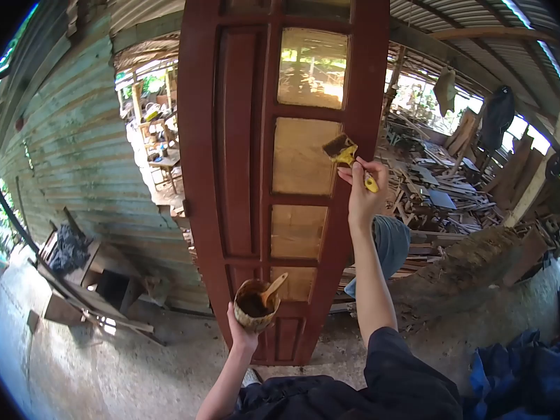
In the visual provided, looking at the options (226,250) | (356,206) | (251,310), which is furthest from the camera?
(226,250)

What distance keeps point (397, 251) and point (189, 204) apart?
970mm

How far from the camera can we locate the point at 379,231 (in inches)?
37.76

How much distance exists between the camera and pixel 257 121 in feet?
1.69

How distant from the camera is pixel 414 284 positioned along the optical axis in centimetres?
117.2

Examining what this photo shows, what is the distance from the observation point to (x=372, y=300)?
1.296 ft

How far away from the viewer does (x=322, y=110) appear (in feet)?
1.64

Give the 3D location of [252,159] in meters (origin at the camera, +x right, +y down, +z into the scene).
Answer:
(-0.076, -0.136, 0.567)

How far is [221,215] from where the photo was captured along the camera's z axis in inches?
25.55

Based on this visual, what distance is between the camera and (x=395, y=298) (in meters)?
1.25

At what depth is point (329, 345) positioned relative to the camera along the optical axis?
1397 mm

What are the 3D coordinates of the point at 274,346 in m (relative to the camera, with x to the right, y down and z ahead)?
(-0.040, 0.801, 1.080)

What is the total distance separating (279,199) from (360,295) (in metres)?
0.35

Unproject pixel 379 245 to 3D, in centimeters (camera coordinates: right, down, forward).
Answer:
(48.8, 17.1, 96.4)

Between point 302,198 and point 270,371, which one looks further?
point 270,371

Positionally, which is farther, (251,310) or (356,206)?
(251,310)

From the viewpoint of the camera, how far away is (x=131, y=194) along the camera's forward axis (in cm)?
84.0

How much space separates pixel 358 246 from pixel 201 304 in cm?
158.8

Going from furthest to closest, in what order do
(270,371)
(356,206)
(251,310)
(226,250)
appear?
(270,371) → (226,250) → (251,310) → (356,206)

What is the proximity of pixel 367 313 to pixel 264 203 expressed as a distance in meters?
0.40

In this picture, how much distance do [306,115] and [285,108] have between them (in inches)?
2.15

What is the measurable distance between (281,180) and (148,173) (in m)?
3.75
